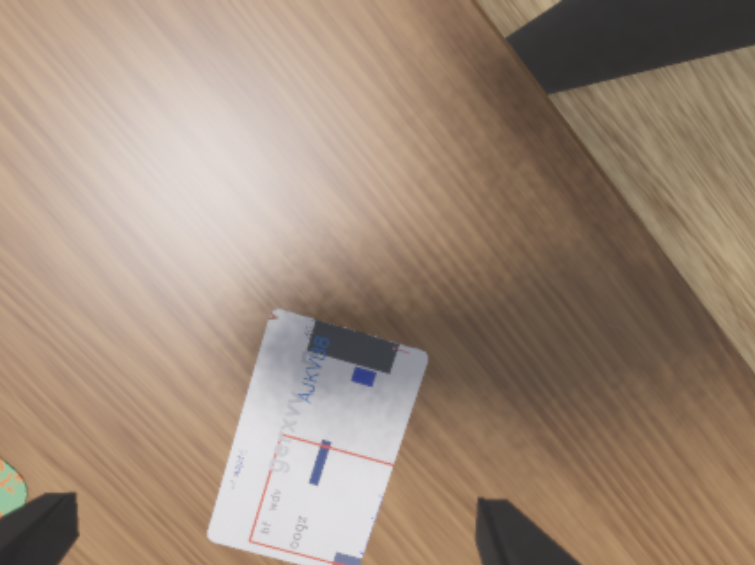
Q: How far forward is the card at x=315, y=442, measured from the fingertips along where the gripper points? In cm, please.
A: around 11.2cm
Q: Determine whether the gripper is lined up with the card at x=315, y=442 to a tolerance of 5cm.
A: yes
Q: fingertips—pixel x=41, y=161 distance? In cm, please.
A: around 15.2cm
